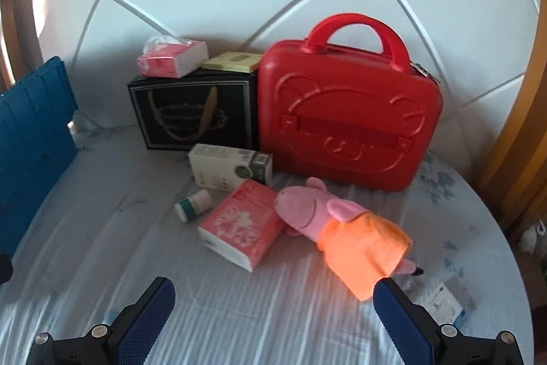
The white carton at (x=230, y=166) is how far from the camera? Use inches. 15.1
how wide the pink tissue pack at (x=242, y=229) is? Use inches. 3.8
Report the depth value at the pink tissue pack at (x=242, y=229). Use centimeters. 31.5
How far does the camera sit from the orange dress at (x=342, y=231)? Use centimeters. 27.5
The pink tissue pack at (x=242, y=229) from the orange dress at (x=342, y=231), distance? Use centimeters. 12.8
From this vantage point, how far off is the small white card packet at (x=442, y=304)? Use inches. 10.7
